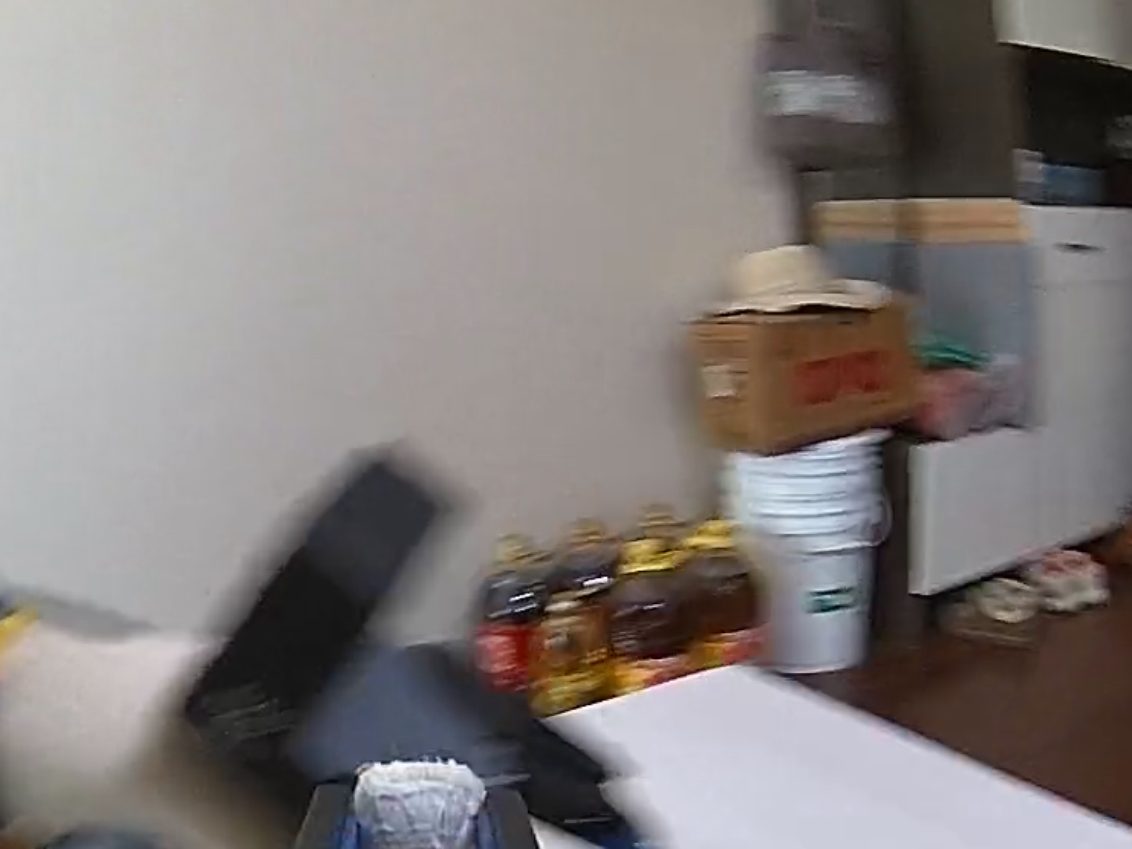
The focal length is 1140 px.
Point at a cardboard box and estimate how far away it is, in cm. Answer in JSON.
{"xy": [774, 377], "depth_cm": 195.8}
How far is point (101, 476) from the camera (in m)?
1.757
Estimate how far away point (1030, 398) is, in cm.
217.5
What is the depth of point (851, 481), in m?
2.033
